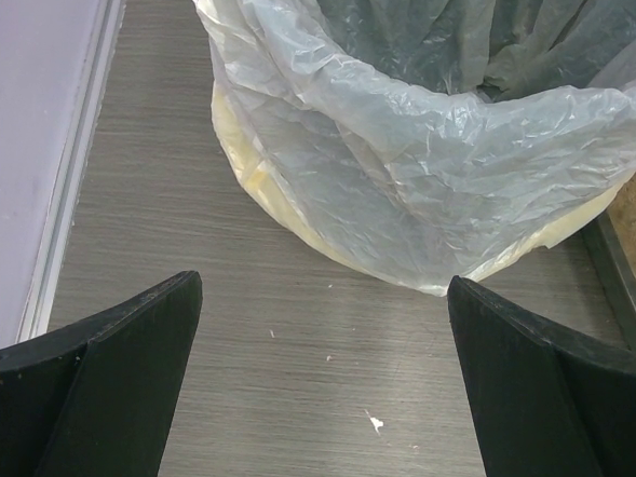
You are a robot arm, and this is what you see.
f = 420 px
Prompt: Am I right that pixel 224,127 is closer to the camera than the white bag near 416,179, or not?
Response: No.

Prompt: Tell me the distance from the camera to pixel 393,199. Measure in millimeters.
Response: 200

Prompt: Find which of pixel 119,144 and pixel 350,367 lies farther from the camera.
Response: pixel 119,144

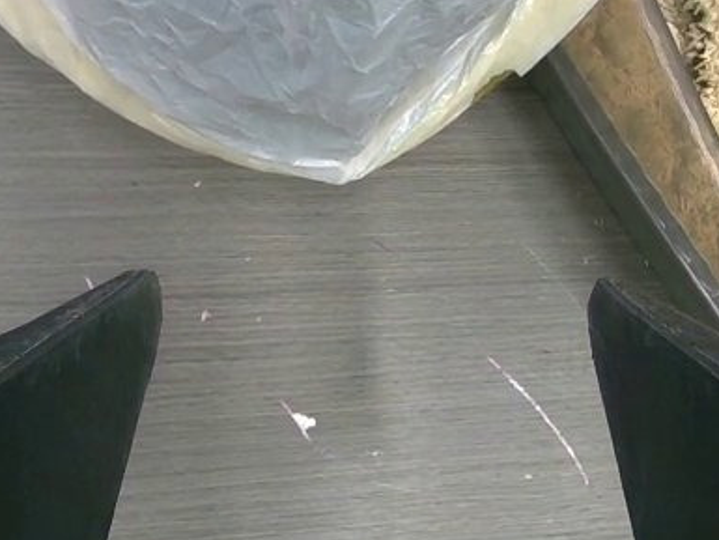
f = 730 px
Prompt: Tell me the distance from the camera to pixel 176,234. Measure in millimeters.
Response: 357

Prompt: Find which of pixel 137,341 and pixel 587,266 lies farther from the camera.
Response: pixel 587,266

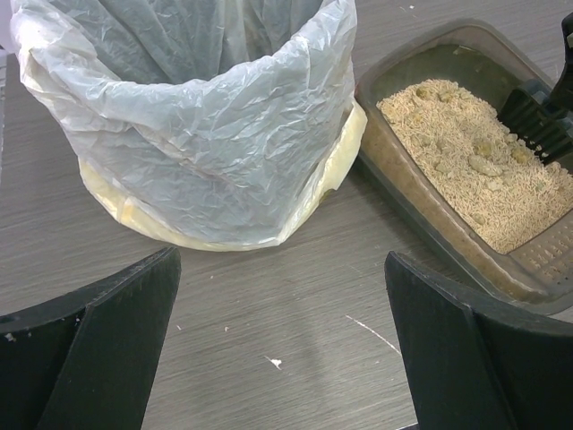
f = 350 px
Prompt: Tell me the distance from the camera to the crinkly white bag near 206,153. Measure in millimeters.
Response: 221

Prompt: Find which of pixel 390,82 and pixel 320,63 lies farther from the camera.
Response: pixel 390,82

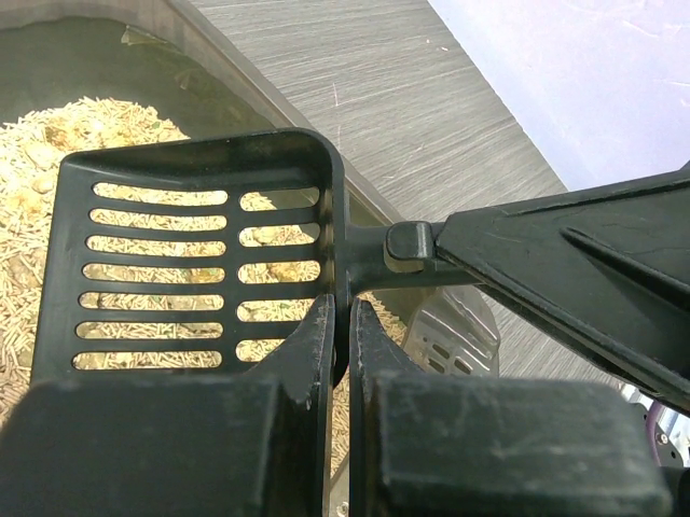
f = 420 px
Prompt: Tell me the distance from the camera to pixel 561,321. Measure in millimeters.
Response: 113

Prompt: Find which of pixel 214,337 and pixel 543,139 lies farther from the camera.
Response: pixel 543,139

